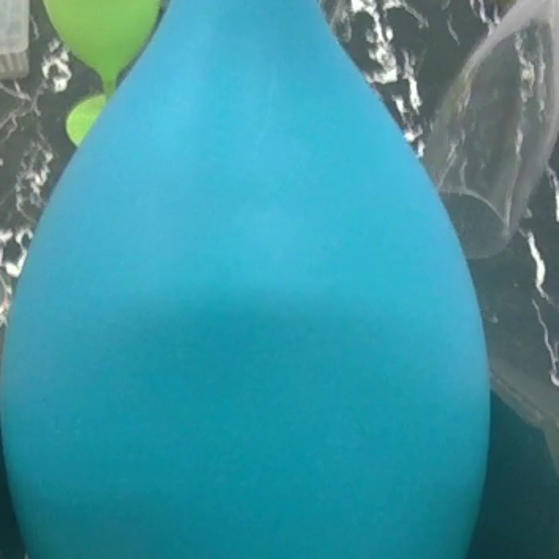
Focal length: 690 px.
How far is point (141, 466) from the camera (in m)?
0.082
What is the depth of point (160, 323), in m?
0.078
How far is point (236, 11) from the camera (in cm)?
7.8
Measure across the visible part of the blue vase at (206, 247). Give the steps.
True size ≈ 5.7 cm
Opposite edges: (32, 247), (458, 247)
Size in pixels = 458 - 32 = 426 px
